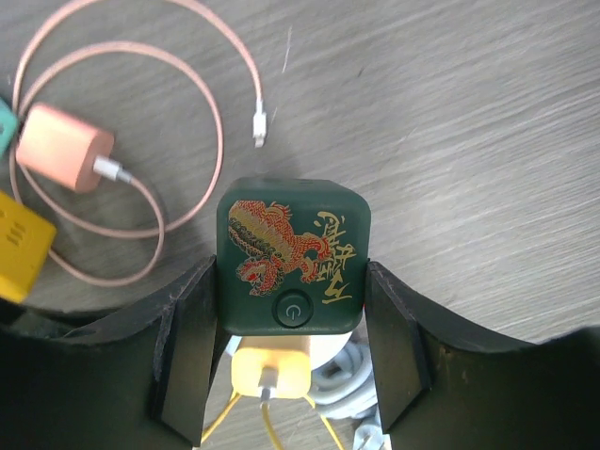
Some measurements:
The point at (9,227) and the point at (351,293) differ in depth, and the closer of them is the point at (351,293).
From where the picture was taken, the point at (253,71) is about 24.3 cm away.
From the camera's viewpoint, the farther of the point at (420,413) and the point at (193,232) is the point at (193,232).
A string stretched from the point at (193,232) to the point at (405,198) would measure 15.0 cm.
